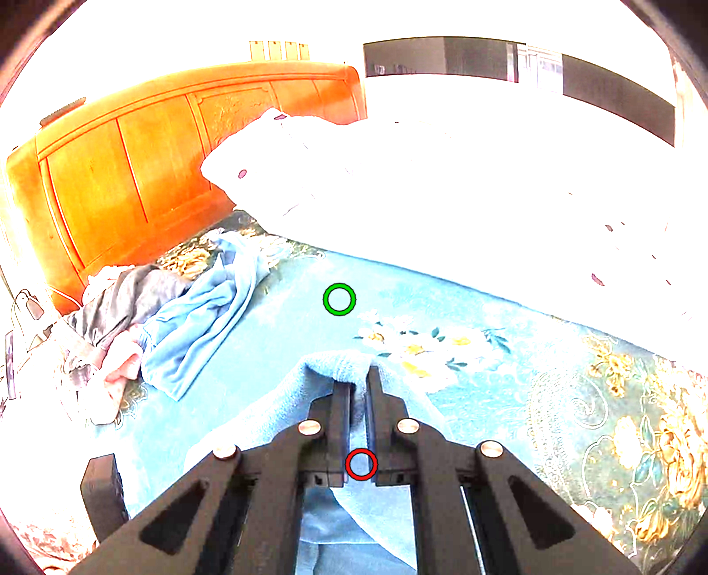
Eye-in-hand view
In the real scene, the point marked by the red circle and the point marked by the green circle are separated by 39.7 centimeters, point to point.
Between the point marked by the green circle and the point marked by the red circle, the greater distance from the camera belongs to the point marked by the green circle.
